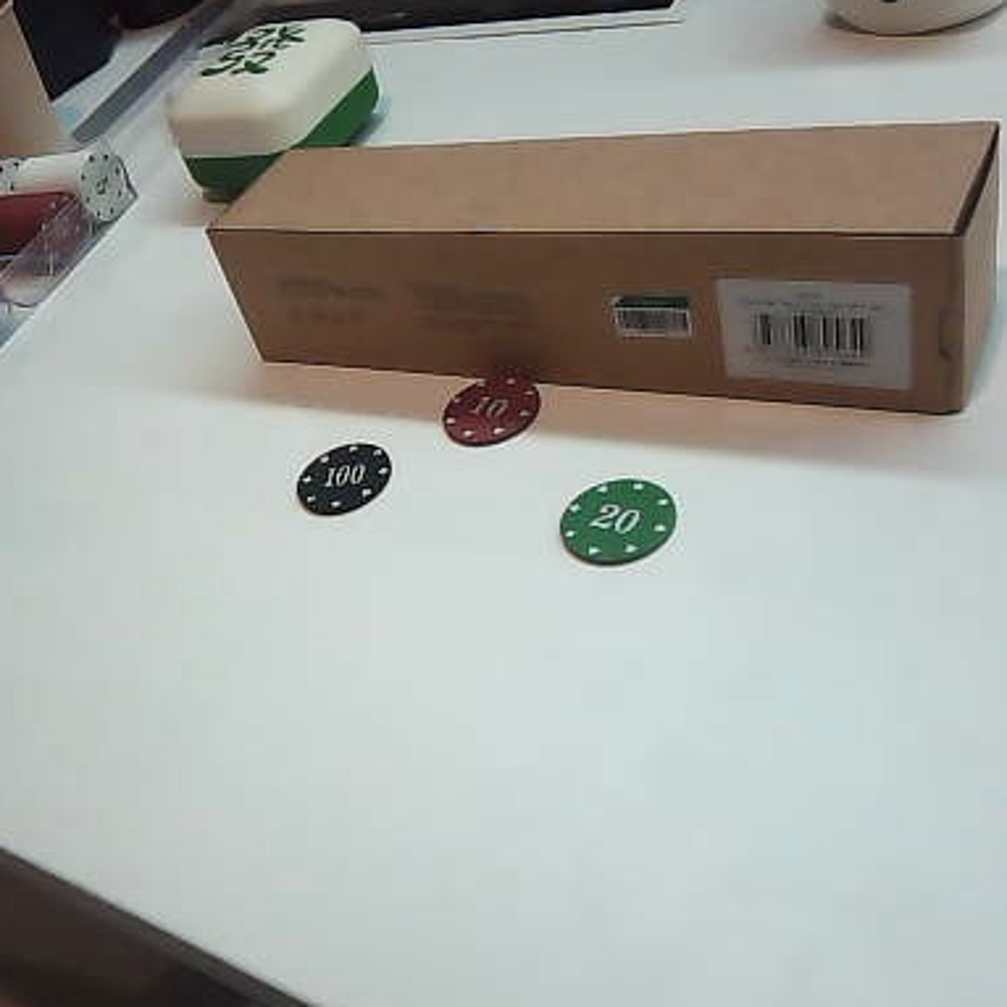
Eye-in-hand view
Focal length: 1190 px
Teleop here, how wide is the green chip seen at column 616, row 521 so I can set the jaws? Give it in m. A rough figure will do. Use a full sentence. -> The true width of the green chip seen at column 616, row 521 is 0.04 m.
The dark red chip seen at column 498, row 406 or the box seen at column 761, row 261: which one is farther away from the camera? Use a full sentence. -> Comparing the box seen at column 761, row 261 and the dark red chip seen at column 498, row 406, the more distant object is the dark red chip.
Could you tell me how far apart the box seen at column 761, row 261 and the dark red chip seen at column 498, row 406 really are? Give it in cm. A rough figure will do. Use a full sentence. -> Measured point to point, the box seen at column 761, row 261 and the dark red chip seen at column 498, row 406 are 12 cm apart.
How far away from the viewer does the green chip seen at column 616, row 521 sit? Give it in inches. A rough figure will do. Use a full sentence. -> The estimated depth of the green chip seen at column 616, row 521 from the camera is 16 in.
